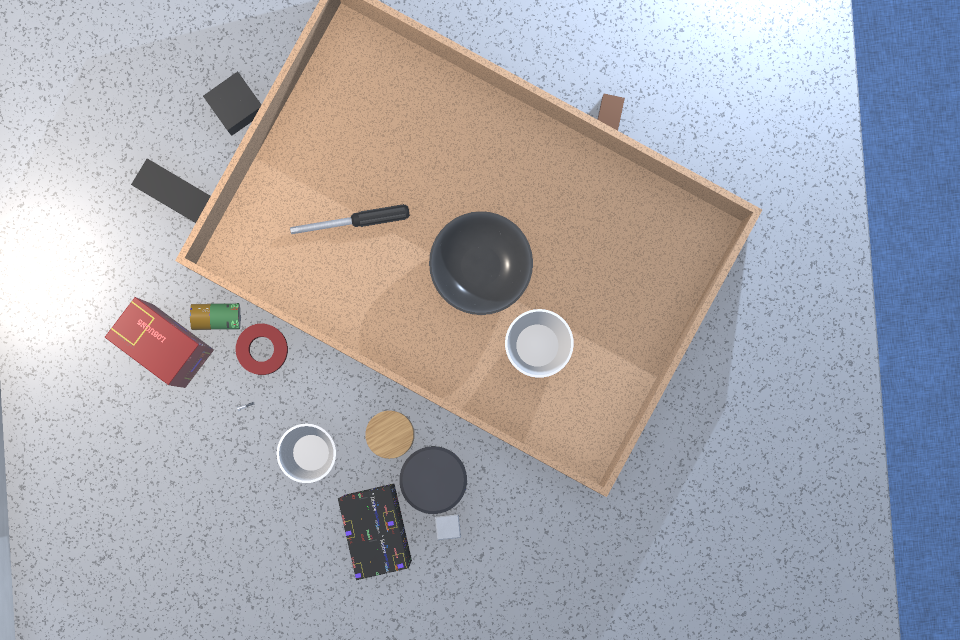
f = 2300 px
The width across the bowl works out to 0.13 meters.
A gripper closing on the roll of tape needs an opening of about 0.06 meters.
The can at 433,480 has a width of 0.08 meters.
